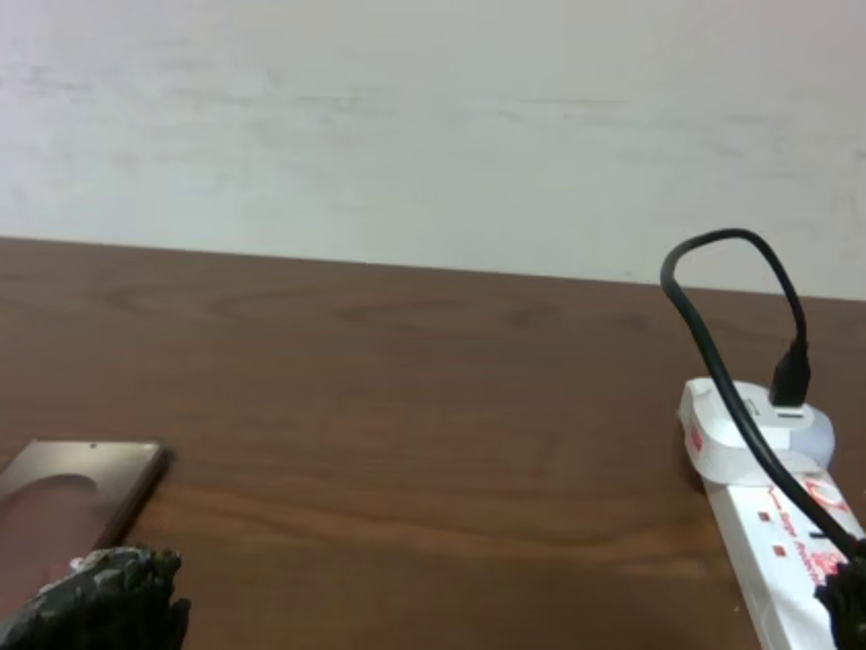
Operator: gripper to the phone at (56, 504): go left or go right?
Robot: Left, that's it.
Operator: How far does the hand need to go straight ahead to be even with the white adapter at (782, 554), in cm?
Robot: Something like 16.8 cm.
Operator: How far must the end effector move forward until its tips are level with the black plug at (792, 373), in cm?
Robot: I'd say 23.1 cm.
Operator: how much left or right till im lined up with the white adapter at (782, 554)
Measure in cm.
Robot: It's 13.1 cm to the right.
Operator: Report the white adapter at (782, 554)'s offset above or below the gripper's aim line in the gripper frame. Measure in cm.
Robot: The gripper should go 13.1 cm down.
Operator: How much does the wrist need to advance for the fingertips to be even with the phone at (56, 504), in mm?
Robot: 196 mm along the approach axis.
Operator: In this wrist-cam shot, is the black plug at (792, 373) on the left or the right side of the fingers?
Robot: That's right.
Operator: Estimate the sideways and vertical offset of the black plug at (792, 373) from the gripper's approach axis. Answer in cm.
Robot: The gripper should go 14.9 cm to the right and 6.9 cm down.
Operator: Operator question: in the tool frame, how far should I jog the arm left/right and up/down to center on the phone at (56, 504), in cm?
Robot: The alignment correction needed for the phone at (56, 504) in the gripper's own frame is 21.6 cm to the left and 12.6 cm down.
